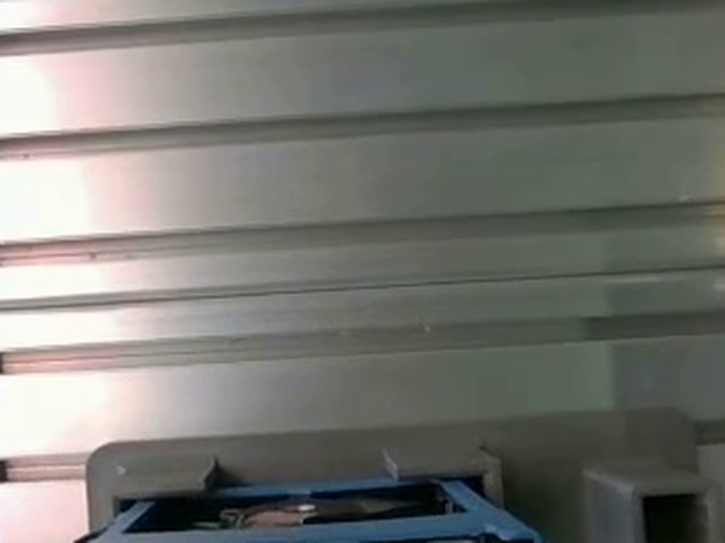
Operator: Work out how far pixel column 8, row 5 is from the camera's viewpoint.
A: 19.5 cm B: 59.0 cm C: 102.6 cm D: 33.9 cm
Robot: D: 33.9 cm
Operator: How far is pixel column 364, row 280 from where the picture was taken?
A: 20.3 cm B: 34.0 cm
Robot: B: 34.0 cm
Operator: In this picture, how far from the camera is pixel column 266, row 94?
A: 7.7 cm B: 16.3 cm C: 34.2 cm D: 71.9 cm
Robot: C: 34.2 cm
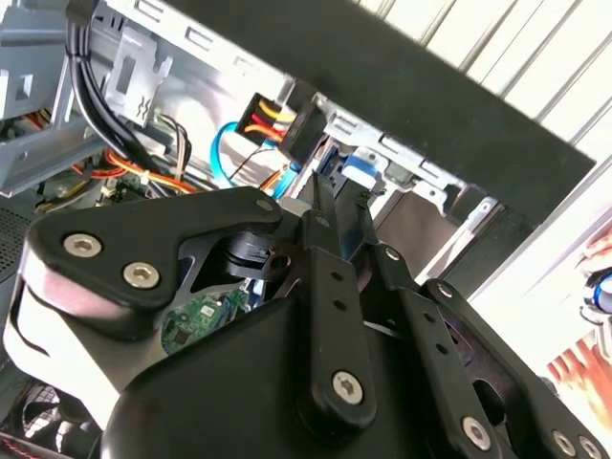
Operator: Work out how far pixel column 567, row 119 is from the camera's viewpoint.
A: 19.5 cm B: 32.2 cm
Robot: B: 32.2 cm
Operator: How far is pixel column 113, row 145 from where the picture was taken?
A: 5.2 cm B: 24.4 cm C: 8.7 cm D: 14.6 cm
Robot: B: 24.4 cm
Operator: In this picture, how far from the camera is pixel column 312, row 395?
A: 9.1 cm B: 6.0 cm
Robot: B: 6.0 cm
